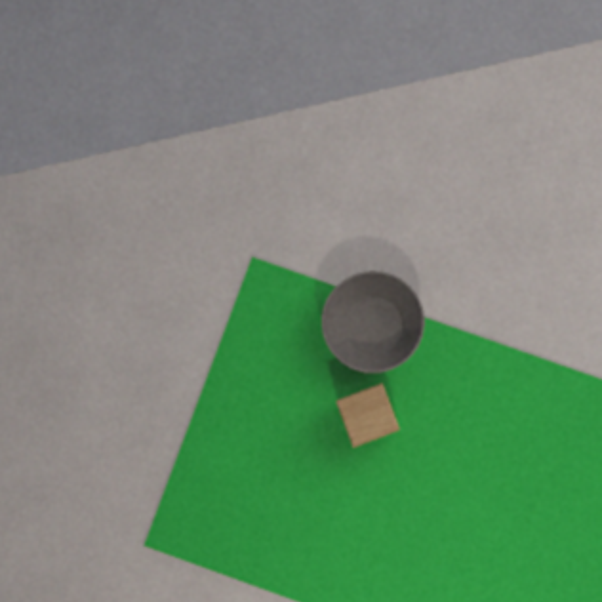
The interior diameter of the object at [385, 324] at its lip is 0.09 m.
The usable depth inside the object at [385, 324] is 0.03 m.
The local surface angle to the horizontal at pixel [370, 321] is 0°.
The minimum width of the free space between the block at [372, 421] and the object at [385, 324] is 0.01 m.
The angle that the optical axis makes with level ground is 79°.
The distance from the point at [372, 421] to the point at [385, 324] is 0.10 m.
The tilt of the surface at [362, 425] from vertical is 90°.
